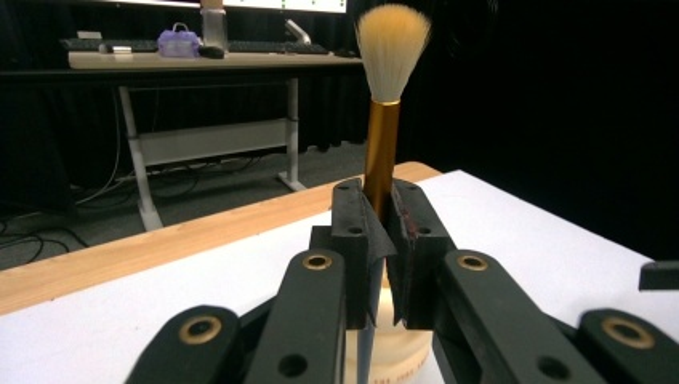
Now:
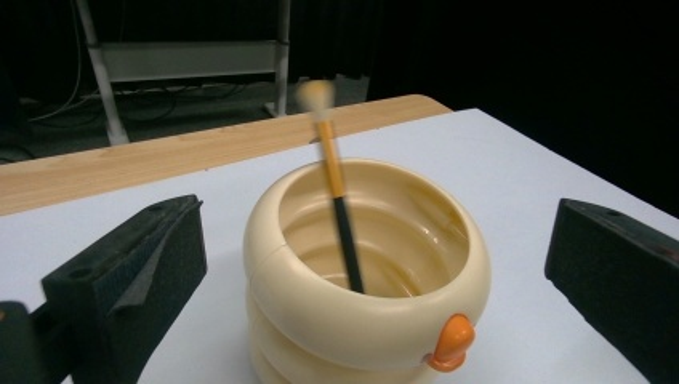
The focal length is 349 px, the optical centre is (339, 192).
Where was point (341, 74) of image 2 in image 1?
[346, 140]
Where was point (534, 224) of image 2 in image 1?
[504, 258]
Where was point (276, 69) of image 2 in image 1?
[287, 142]
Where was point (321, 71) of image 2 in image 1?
[327, 139]
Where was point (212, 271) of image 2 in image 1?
hidden
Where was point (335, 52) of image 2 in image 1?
[339, 122]
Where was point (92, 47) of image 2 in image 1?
[131, 138]
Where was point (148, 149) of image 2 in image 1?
[210, 222]
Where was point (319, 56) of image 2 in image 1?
[325, 127]
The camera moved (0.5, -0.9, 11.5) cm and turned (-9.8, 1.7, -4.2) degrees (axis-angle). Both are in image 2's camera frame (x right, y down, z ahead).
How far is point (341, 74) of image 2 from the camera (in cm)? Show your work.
Same point in image 1: (346, 140)
Lens distortion: small
With the camera's turn undone = (346, 140) rotated by (9.8, -1.7, 4.2) degrees = (342, 77)
Shift in y = 77 - 74 = 3 px, too small to triangulate
Depth by eye ≈ 237.4 cm
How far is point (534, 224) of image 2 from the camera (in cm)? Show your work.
Same point in image 1: (504, 258)
Lens distortion: small
With the camera's turn undone = (504, 258) rotated by (9.8, -1.7, 4.2) degrees = (485, 208)
Shift in x = 485 - 534 = -49 px
Pixels from centre = 485 - 339 = 146 px
Depth = (focal length * move right - pixels from centre * move ahead) / shift = (349 * 0.5 - 146 * 11.5) / (-49) = (174.5 - 1679) / (-49) = -1504.5 / (-49) = 30.7 cm
